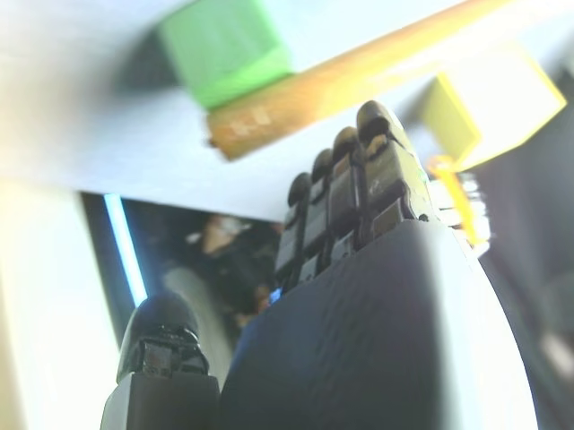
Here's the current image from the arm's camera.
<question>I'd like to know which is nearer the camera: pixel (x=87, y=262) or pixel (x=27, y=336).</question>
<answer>pixel (x=27, y=336)</answer>
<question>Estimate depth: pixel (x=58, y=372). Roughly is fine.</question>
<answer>roughly 34 cm</answer>
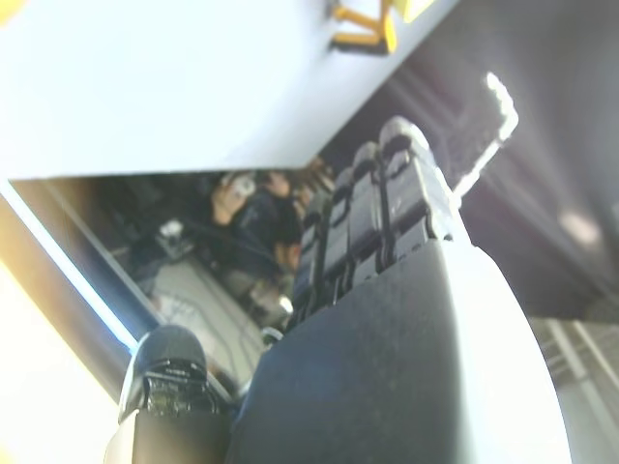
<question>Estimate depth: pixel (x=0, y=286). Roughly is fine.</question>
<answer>roughly 31 cm</answer>
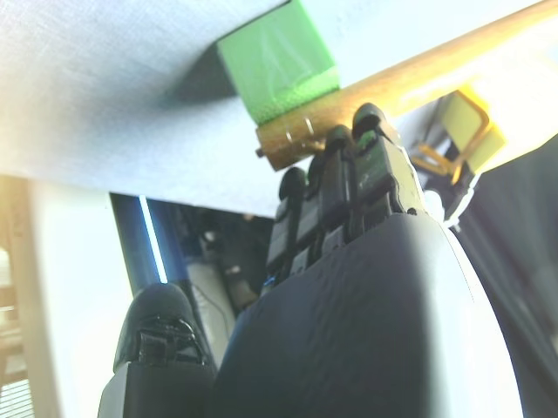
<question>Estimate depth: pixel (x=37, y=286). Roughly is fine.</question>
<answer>roughly 36 cm</answer>
